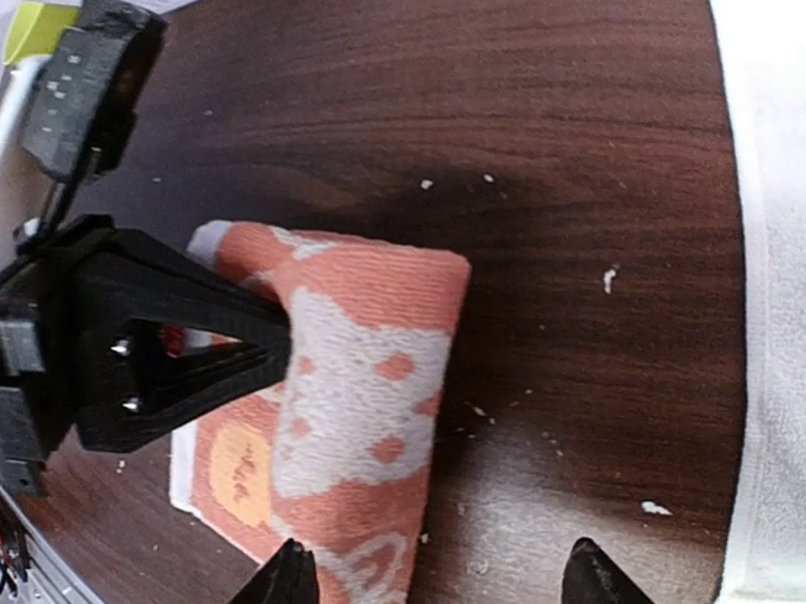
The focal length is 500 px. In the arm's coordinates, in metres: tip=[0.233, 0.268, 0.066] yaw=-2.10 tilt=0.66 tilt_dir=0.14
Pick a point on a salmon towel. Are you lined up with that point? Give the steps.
Salmon towel: at (316, 458)
Where the gripper would land if lowered straight down: (518, 492)
Offset right in the image ≈ -0.031 m
Offset up in the image ≈ 0.020 m
Image right, in the arm's axes = (cos(yaw), sin(yaw)) = (cos(-2.10), sin(-2.10)) = (-0.505, -0.863)
Image up, in the arm's axes = (-sin(yaw), cos(yaw)) = (0.863, -0.505)
Move = offset right · image right + offset up · image up = -0.031 · (-0.505, -0.863) + 0.020 · (0.863, -0.505) = (0.033, 0.017) m
New position = tip + move = (0.233, 0.268) + (0.033, 0.017) = (0.266, 0.285) m
Length of the move = √(0.033² + 0.017²) = 0.037 m
Lined up (within 0.02 m)? 0.037 ≥ 0.02, so no
